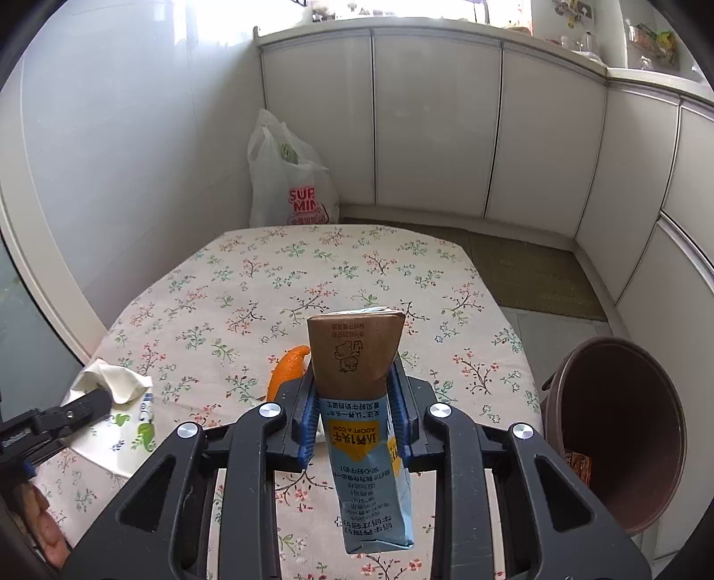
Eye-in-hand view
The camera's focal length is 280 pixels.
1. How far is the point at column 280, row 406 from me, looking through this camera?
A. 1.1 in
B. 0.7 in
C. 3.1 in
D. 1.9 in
C
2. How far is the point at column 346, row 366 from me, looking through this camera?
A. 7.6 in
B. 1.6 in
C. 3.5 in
C
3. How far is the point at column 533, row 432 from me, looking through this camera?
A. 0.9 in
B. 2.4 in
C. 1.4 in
B
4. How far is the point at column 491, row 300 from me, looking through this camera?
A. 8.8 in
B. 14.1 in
B
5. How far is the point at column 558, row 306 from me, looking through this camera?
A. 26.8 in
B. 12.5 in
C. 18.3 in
A
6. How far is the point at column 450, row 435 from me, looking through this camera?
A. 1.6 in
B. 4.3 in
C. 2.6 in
C
